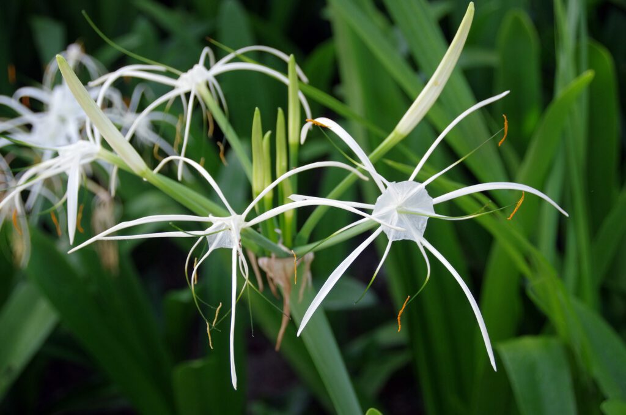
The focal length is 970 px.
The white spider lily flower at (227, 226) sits 48.9cm from the camera.
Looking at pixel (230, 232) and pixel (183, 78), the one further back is pixel (183, 78).
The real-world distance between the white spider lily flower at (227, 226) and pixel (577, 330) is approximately 34.7cm.
